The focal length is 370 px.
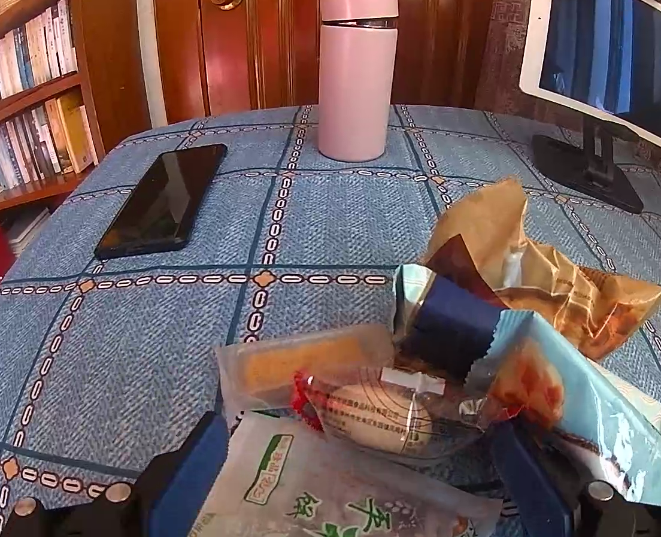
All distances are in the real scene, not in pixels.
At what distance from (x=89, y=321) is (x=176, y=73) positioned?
88.0 cm

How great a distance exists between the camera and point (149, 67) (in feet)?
2.585

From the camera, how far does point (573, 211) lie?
279mm

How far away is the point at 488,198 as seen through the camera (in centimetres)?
11.5

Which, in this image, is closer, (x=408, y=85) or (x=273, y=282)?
(x=273, y=282)

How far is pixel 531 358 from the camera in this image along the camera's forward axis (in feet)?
0.271

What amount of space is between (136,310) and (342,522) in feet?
0.527

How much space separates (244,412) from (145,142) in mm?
387

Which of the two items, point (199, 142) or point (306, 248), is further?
point (199, 142)

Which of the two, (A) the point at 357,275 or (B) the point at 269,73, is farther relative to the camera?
(B) the point at 269,73

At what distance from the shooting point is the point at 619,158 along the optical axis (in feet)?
1.319

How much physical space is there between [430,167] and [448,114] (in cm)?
18.3

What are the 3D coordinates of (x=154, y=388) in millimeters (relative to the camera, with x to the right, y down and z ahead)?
(-84, 54, 153)

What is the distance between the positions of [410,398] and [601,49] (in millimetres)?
380

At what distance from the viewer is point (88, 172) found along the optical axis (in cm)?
74.9

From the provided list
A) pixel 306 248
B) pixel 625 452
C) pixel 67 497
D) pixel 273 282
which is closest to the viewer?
pixel 625 452

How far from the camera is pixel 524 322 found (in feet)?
0.284

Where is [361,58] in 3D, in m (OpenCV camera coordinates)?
(0.022, -0.171, 0.263)

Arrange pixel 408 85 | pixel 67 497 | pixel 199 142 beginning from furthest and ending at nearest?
1. pixel 408 85
2. pixel 199 142
3. pixel 67 497

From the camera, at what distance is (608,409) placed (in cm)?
6.7

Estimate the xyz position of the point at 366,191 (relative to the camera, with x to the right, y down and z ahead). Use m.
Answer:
(0.027, -0.061, 0.282)

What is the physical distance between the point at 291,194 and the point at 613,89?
1.100 feet

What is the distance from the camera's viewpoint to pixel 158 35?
0.741 metres
